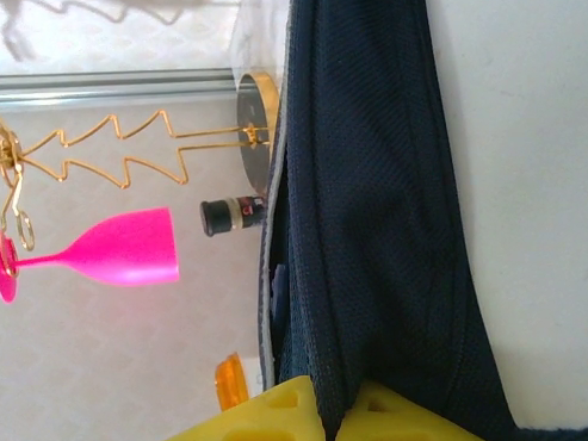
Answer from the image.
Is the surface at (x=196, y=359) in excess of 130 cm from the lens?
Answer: No
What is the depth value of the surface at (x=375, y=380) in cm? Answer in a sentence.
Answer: Its depth is about 8.5 cm.
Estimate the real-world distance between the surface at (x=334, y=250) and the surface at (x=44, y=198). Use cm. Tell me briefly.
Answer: Approximately 70.6 cm.
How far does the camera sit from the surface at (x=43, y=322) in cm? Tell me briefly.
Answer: 64.3 cm.
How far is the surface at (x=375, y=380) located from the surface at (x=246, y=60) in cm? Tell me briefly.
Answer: Looks like 63.4 cm.
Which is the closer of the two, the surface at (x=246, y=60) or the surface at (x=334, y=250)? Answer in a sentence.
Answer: The closer one is the surface at (x=334, y=250).
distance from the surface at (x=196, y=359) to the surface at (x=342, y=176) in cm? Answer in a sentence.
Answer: The distance is about 64.5 cm.
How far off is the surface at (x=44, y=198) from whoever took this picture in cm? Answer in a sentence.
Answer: It's about 69.0 cm away.
